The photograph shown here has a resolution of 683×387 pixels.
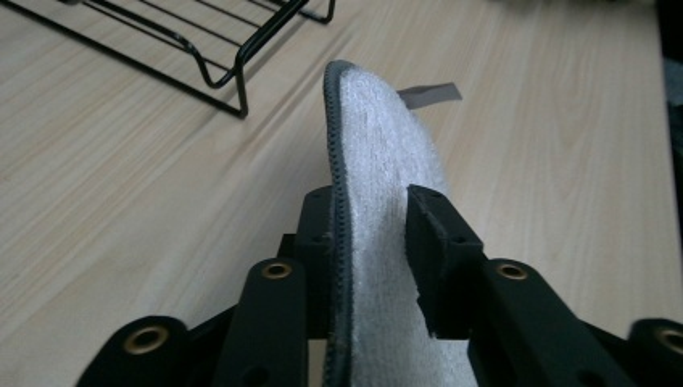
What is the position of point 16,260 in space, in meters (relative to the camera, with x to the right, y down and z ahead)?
(-0.133, 0.027, 0.142)

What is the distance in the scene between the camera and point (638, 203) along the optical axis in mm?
208

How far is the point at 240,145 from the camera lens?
0.613 feet

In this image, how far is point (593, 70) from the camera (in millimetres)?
272

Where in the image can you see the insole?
[379, 162]

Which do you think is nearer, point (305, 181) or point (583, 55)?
point (305, 181)

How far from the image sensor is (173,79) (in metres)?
0.200

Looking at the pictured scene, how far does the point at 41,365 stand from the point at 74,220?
0.058 meters

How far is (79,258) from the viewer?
0.478 ft

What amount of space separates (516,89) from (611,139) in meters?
0.070

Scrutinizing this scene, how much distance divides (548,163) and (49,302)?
0.858 feet

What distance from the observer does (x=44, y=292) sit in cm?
13.7

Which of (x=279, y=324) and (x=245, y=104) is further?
(x=245, y=104)

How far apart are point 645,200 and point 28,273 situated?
32.0 centimetres

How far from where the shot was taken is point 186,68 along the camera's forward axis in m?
0.208

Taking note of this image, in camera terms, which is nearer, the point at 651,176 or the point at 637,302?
the point at 637,302

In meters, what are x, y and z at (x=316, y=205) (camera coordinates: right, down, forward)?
(-0.007, 0.003, 0.095)

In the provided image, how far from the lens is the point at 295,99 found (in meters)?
0.210
